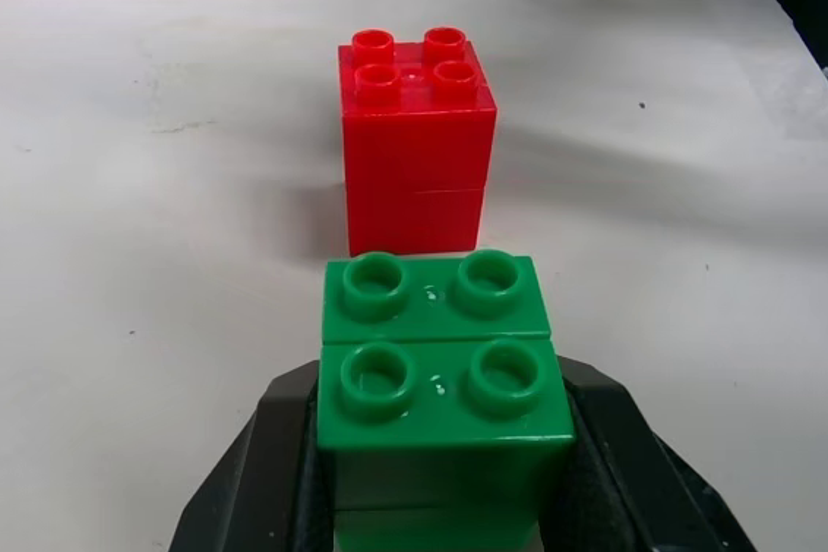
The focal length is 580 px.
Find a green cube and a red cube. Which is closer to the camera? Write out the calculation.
Green cube: at (441, 391), depth ≈ 7.5 cm
Red cube: at (416, 135), depth ≈ 11.4 cm
Compare the depths: 7.5 < 11.4
Answer: green cube
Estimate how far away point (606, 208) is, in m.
0.145
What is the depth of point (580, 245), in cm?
13.6
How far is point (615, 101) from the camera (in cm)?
17.8
